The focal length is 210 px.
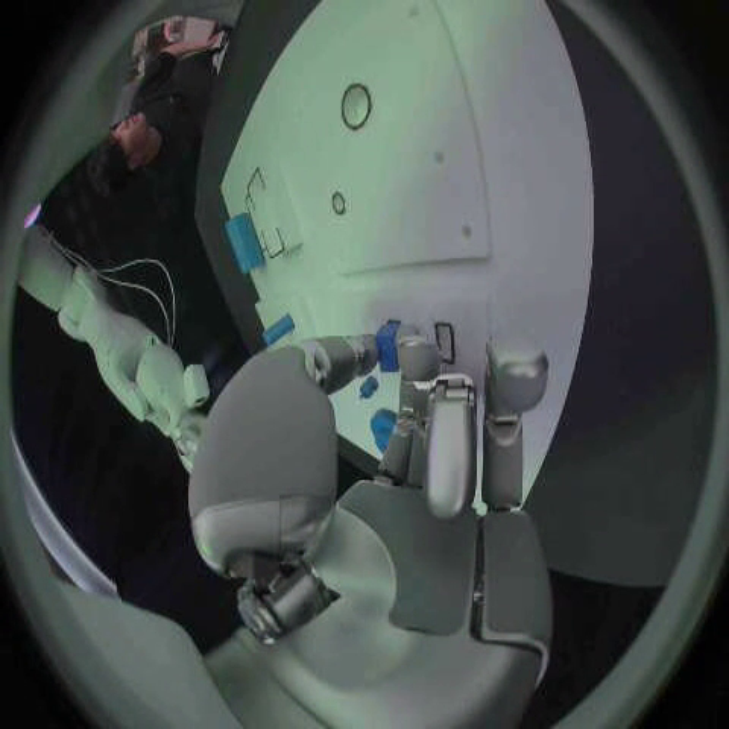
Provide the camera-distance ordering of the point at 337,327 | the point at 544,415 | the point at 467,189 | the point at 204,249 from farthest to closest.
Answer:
1. the point at 204,249
2. the point at 337,327
3. the point at 544,415
4. the point at 467,189

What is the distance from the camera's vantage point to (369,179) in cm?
9.9

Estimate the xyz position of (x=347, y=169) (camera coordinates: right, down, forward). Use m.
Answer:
(-0.013, -0.095, 0.104)

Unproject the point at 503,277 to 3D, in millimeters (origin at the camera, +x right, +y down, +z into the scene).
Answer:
(67, -35, 87)

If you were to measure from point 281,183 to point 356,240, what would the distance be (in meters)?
0.090

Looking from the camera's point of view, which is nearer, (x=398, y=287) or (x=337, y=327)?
(x=398, y=287)

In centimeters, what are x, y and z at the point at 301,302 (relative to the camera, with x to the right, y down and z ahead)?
(-7.2, -5.4, 21.3)

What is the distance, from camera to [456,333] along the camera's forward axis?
0.379ft

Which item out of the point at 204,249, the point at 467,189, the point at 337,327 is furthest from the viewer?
the point at 204,249

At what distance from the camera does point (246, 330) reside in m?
0.475

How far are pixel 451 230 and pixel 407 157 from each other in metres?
0.037

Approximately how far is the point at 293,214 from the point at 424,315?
0.436 ft

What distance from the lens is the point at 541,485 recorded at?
133mm

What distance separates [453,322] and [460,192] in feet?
0.189

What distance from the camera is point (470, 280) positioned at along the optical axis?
0.098 metres

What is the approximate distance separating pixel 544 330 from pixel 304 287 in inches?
7.99

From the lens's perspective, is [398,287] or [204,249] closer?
[398,287]

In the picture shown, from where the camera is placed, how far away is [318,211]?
0.448ft

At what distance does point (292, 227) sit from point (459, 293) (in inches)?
5.71

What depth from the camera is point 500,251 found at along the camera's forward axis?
0.268ft

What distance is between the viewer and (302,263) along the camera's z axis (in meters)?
0.185

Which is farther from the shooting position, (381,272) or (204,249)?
(204,249)

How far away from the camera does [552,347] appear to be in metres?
0.083
